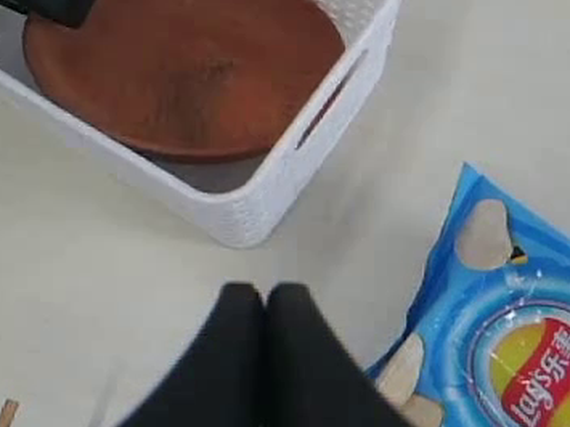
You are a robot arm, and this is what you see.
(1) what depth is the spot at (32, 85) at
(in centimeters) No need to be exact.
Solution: 41cm
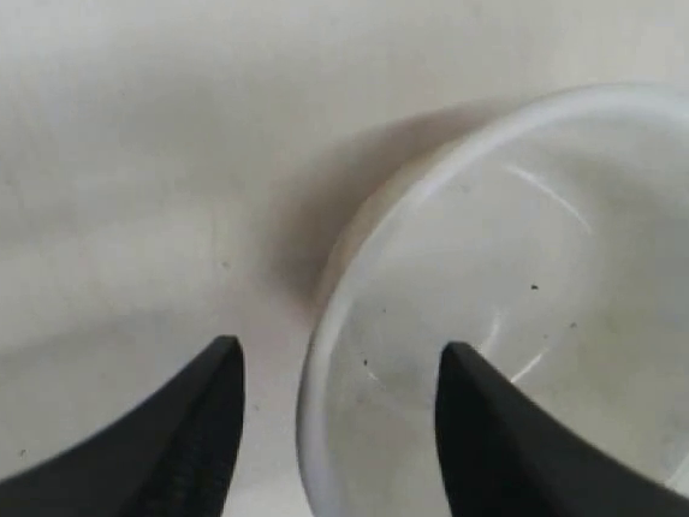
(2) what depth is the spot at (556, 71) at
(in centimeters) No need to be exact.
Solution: 17cm
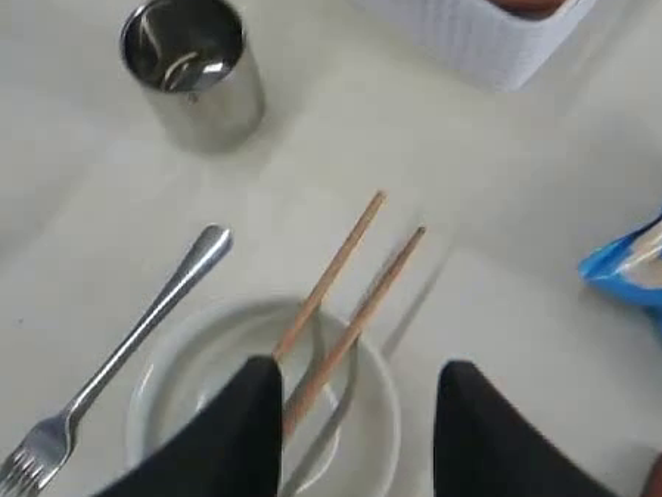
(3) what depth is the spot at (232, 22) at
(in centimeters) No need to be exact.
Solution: 39cm
